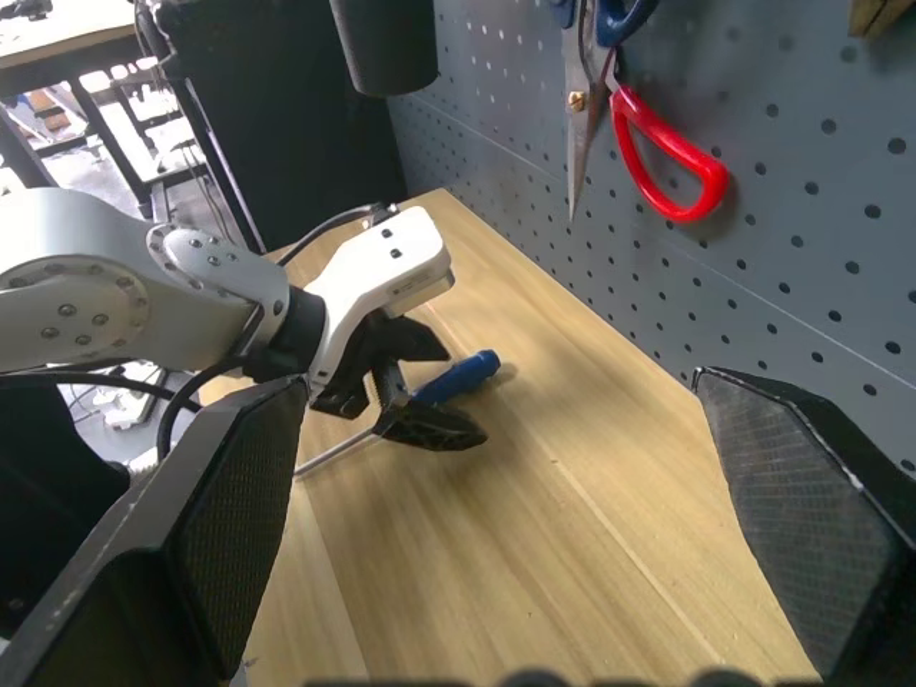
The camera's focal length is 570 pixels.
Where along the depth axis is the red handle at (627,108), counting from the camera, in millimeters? 279 millimeters
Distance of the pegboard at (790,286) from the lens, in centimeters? 25.8 centimeters
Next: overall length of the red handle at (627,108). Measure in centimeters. 6.8 centimeters
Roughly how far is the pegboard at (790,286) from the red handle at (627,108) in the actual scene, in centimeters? 11.6 centimeters
